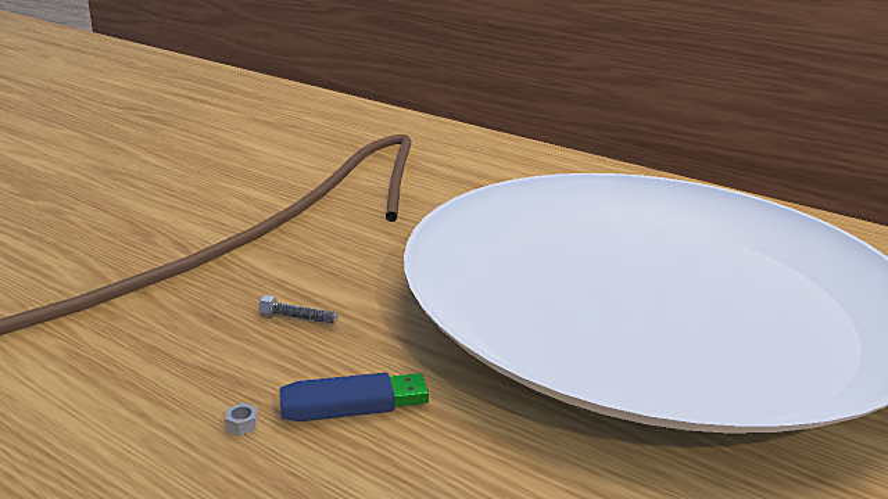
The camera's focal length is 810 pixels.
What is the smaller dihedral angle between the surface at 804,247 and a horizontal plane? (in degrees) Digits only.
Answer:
36
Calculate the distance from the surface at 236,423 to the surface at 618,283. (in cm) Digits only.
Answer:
17.7
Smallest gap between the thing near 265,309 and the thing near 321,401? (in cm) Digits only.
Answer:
4.1
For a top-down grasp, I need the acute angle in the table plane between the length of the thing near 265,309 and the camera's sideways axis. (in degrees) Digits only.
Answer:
14
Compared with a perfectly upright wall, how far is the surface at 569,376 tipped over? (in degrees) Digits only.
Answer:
90
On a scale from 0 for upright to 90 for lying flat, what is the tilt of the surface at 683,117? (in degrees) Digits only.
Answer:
0
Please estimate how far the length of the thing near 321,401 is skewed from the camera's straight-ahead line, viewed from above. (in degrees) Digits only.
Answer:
76
